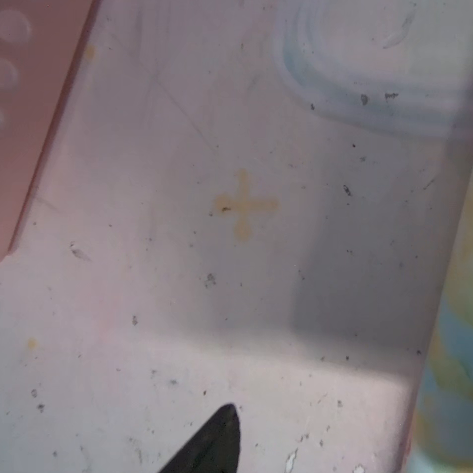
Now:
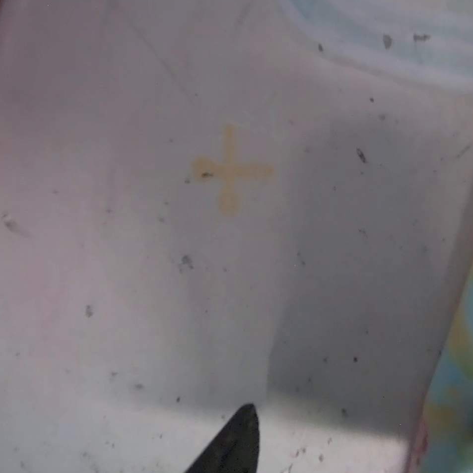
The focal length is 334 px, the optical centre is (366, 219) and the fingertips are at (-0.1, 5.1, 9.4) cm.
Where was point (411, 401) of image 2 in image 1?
[396, 394]
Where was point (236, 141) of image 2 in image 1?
[248, 182]
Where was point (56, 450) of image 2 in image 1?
[108, 436]
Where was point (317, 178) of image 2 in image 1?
[312, 209]
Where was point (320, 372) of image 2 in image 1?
[318, 369]
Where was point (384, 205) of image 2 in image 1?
[367, 230]
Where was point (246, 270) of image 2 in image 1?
[258, 284]
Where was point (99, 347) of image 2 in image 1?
[142, 349]
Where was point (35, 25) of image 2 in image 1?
[97, 99]
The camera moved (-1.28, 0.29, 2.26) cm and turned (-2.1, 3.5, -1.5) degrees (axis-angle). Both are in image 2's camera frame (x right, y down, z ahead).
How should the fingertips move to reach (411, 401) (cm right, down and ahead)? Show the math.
In image 1: (396, 394)
Lens distortion: small
Corrected for the turn = (396, 394) rotated by (2.1, -3.5, 1.5) degrees = (371, 379)
Disparity in x = 371 - 411 = -40 px
Pixels from centre = 371 - 366 = 5 px
Depth = (focal length * move right - pixels from centre * move ahead) / disparity = (334 * (-1.28) - 5 * 2.26) / (-40) = (-427.52 - 11.3) / (-40) = -438.82 / (-40) = 11.0 cm
Right of the camera ≈ 1.5 cm
Down from the camera ≈ 5.6 cm
Offset = (right, down, depth) - fingertips = (1.5, 5.6, 11.0) - (-0.1, 5.1, 9.4) = (1.6, 0.5, 1.6) cm
Is that point where the fingertips would close? maybe
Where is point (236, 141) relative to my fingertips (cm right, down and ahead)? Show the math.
In image 1: (248, 182)
Lens distortion: small, but non-square pixels can throw off triangulation
Estimated depth ≈ 10.2 cm
Right of the camera ≈ -4.0 cm
Down from the camera ≈ -2.2 cm
Offset = (right, down, depth) - fingertips = (-4.0, -2.2, 10.2) - (-0.1, 5.1, 9.4) = (-3.9, -7.3, 0.8) cm
Is that point where the fingertips would close? no
